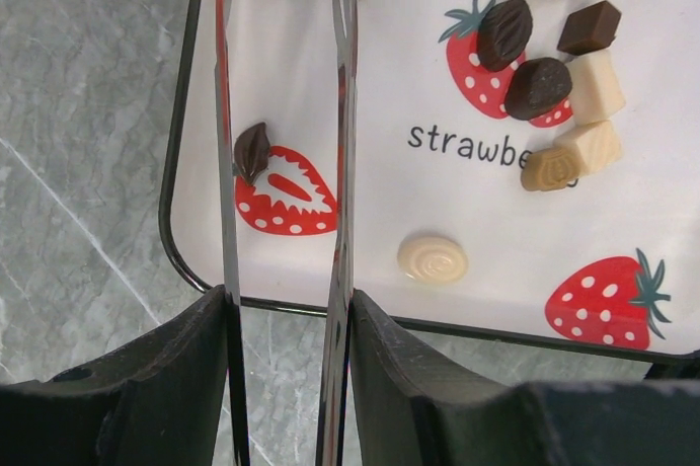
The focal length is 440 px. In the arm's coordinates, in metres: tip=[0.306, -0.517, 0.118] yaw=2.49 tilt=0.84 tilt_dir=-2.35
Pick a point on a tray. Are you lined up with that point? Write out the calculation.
Tray: pixel (657, 205)
Where the gripper would land if it went straight down: (274, 268)
Gap right in the picture ≈ 0.233 m
Gap up in the picture ≈ 0.038 m
Picture right, in the arm's axes = (cos(yaw), sin(yaw)) = (cos(2.49), sin(2.49)) = (-0.795, 0.606)
Picture up, in the arm's axes = (-sin(yaw), cos(yaw)) = (-0.606, -0.795)
Move = gap right × picture right + gap up × picture up = 0.233 × (-0.795, 0.606) + 0.038 × (-0.606, -0.795) = (-0.208, 0.111) m
Target = tip + move = (0.306, -0.517) + (-0.208, 0.111) = (0.098, -0.406) m
Distance to move = √((-0.208)² + 0.111²) = 0.236 m
Lined up (within 0.02 m)? 0.236 ≥ 0.02, so no
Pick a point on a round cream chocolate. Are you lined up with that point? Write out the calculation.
Round cream chocolate: pixel (431, 257)
Where the gripper would land if it went straight down: (274, 268)
Gap right in the picture ≈ 0.087 m
Gap up in the picture ≈ 0.006 m
Picture right, in the arm's axes = (cos(yaw), sin(yaw)) = (cos(2.49), sin(2.49)) = (-0.795, 0.606)
Picture up, in the arm's axes = (-sin(yaw), cos(yaw)) = (-0.606, -0.795)
Move = gap right × picture right + gap up × picture up = 0.087 × (-0.795, 0.606) + 0.006 × (-0.606, -0.795) = (-0.073, 0.048) m
Target = tip + move = (0.306, -0.517) + (-0.073, 0.048) = (0.233, -0.469) m
Distance to move = √((-0.073)² + 0.048²) = 0.087 m
Lined up (within 0.02 m)? 0.087 ≥ 0.02, so no
